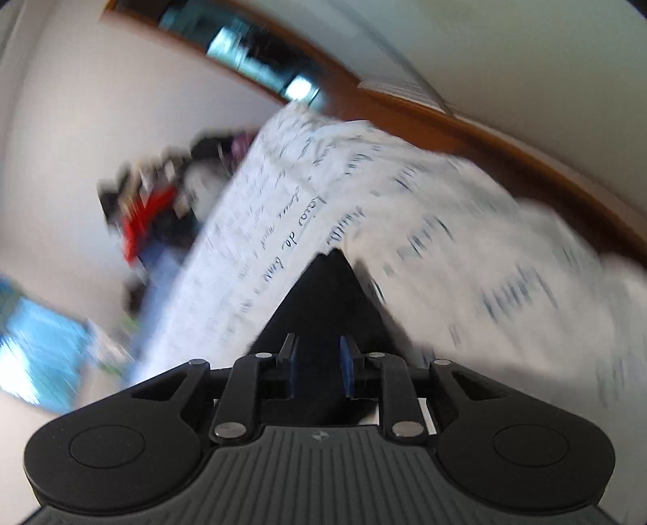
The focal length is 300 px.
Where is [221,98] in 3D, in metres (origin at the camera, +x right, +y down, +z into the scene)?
(-0.865, -1.469, 2.116)

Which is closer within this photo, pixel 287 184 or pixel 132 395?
pixel 132 395

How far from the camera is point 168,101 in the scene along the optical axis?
6.465 feet

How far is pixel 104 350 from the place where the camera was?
223.7 cm

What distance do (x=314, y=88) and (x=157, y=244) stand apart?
1862 mm

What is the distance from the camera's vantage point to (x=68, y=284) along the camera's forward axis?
8.200 ft

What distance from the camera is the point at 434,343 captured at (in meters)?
0.14

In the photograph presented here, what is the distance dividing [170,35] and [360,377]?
109.20 inches

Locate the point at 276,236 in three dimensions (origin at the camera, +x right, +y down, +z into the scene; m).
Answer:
(-0.056, -0.043, 0.350)

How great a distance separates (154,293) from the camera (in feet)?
4.53

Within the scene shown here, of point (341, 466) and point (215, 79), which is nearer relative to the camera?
point (341, 466)

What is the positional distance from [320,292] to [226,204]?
1.715 ft

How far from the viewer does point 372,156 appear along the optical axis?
25.8 cm

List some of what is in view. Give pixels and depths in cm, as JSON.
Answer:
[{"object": "pants", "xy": [328, 295], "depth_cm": 16.9}, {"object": "bed cover", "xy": [466, 242], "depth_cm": 15.1}]

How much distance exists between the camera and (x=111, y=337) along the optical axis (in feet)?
7.62

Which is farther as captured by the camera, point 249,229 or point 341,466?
point 249,229

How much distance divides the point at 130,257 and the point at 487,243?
8.485 ft

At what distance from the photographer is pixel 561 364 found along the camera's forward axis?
9.1cm
